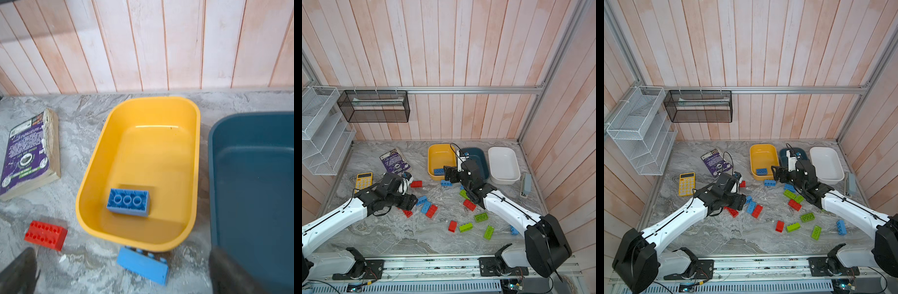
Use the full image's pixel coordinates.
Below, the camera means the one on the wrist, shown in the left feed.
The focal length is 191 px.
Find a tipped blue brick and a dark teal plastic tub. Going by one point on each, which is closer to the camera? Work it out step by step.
Tipped blue brick: pixel (143, 266), depth: about 23.6 cm
Dark teal plastic tub: pixel (277, 193), depth: about 26.8 cm
Depths: 23.6 < 26.8
Closer to the camera: tipped blue brick
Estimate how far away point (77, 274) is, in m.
0.280
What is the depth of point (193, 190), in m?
0.238
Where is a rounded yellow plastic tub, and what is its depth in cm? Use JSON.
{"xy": [95, 157], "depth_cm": 31.5}
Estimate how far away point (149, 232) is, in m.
0.283
